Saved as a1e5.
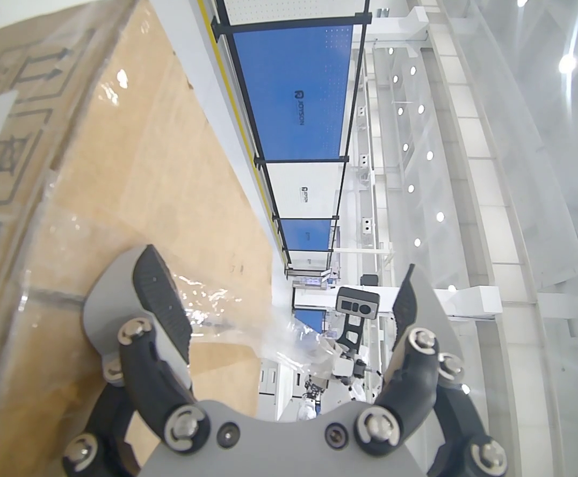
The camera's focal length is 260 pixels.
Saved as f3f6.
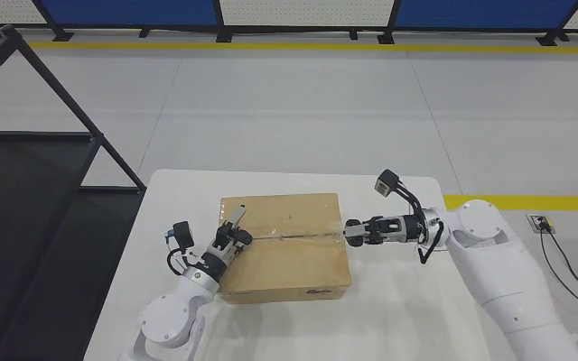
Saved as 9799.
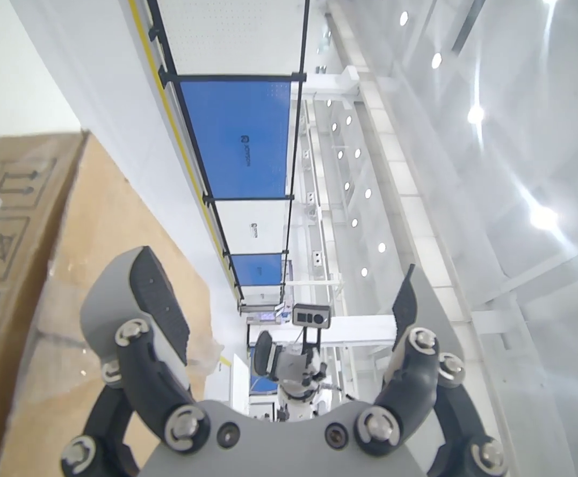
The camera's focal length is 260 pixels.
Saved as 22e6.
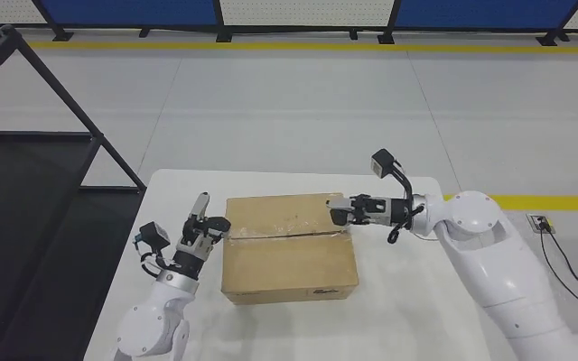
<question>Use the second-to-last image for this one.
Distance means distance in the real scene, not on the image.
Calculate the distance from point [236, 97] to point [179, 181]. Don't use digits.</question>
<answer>ninety-five centimetres</answer>
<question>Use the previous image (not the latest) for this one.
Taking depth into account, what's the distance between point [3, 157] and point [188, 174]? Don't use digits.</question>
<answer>two hundred ninety centimetres</answer>
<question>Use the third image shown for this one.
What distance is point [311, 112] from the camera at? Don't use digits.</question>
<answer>one thousand seventy-five centimetres</answer>
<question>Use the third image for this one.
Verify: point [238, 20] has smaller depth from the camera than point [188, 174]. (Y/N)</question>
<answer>Y</answer>
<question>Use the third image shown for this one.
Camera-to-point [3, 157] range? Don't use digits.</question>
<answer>thirteen centimetres</answer>
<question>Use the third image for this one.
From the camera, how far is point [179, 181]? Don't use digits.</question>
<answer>two hundred fifty-three centimetres</answer>
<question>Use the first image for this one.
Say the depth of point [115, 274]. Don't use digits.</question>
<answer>eight centimetres</answer>
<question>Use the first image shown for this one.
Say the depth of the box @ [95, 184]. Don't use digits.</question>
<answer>seven centimetres</answer>
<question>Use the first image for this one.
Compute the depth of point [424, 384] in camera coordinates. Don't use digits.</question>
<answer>seven centimetres</answer>
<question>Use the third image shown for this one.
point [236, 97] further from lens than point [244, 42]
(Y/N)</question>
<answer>Y</answer>
